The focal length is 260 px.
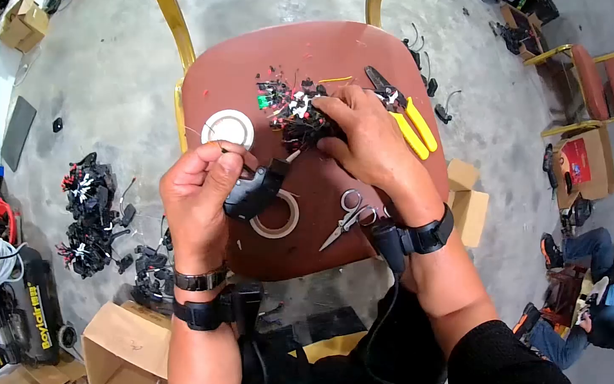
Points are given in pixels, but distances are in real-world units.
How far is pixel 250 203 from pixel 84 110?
0.967 metres

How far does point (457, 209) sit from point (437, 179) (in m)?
0.585

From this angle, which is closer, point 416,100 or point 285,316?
point 416,100

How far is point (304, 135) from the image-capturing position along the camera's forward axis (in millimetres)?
345

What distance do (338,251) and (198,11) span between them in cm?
98.2

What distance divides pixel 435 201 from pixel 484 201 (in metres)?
0.646

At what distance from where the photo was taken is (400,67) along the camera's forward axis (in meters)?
0.375

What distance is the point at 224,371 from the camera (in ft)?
0.793

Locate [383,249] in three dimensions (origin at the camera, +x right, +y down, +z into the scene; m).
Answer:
(0.096, 0.071, 0.309)

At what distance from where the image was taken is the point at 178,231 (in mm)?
213

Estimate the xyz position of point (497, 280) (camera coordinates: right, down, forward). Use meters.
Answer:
(0.875, 0.405, 0.895)

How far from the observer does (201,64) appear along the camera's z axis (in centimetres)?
33.5

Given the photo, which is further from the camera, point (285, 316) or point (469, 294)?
point (285, 316)

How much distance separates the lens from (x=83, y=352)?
0.428 meters

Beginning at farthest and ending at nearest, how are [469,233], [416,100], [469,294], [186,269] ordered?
[469,233] → [416,100] → [469,294] → [186,269]

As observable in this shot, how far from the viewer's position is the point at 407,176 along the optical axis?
0.278m

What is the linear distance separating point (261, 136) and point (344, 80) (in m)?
0.150

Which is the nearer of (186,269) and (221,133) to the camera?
(186,269)

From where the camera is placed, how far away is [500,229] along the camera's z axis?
3.012ft

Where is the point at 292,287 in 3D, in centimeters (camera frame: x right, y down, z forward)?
(-4.5, 31.4, 81.9)

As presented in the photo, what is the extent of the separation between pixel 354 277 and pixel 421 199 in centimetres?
61.7

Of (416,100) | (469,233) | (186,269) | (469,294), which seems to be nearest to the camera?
(186,269)

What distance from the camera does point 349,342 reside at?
57.9cm
